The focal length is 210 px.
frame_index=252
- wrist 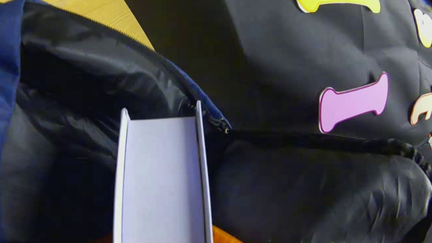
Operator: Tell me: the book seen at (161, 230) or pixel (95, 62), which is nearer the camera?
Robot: The book seen at (161, 230).
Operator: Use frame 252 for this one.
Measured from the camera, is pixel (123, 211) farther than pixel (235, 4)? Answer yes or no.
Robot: No.
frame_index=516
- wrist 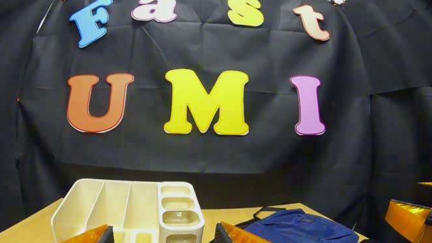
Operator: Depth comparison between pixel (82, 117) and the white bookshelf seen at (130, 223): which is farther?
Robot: Pixel (82, 117).
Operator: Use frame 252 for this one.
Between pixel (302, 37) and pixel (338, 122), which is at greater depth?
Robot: Pixel (338, 122).
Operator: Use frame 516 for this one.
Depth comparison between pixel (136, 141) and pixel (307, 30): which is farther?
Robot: Pixel (307, 30).
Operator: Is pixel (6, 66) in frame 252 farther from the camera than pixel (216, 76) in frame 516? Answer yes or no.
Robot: No.
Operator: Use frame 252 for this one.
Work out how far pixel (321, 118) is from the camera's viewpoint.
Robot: 54.8cm.
